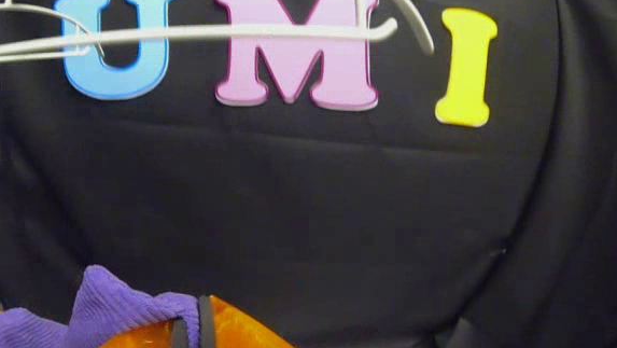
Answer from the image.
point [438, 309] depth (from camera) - 39.1 inches.
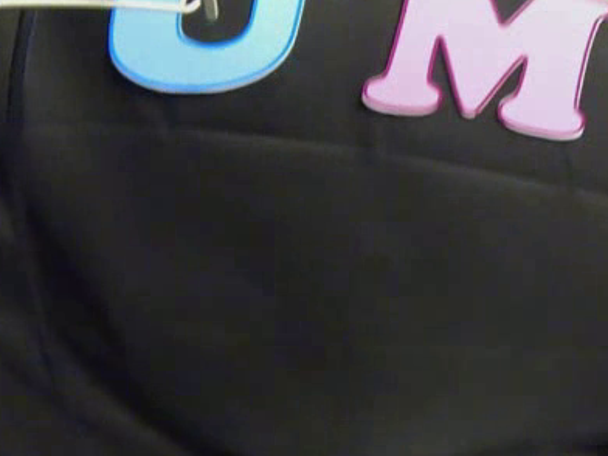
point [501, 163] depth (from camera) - 27.9 inches.
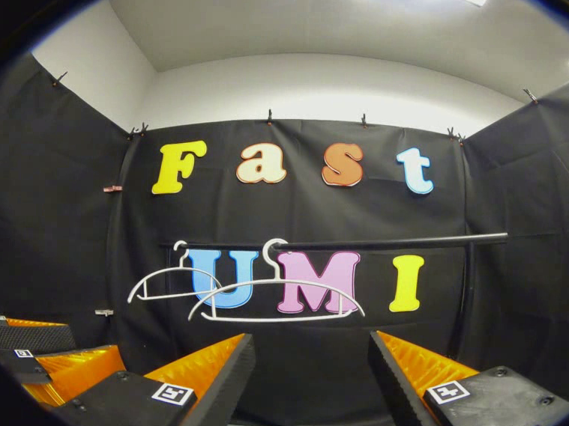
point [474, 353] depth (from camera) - 25.8 inches.
